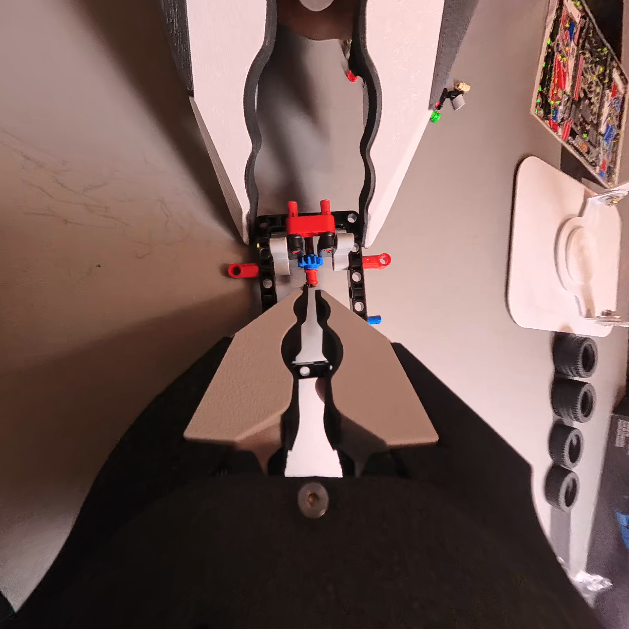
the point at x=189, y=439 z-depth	0.064 m
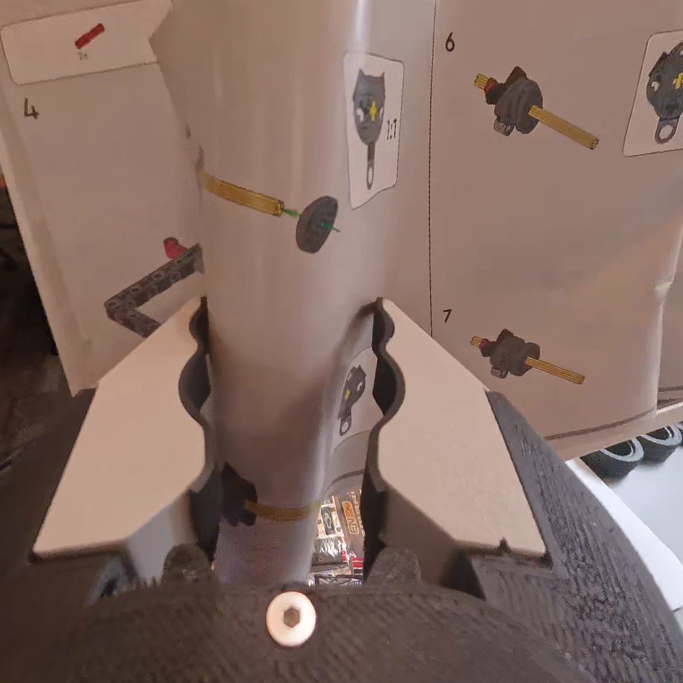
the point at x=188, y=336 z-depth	0.106 m
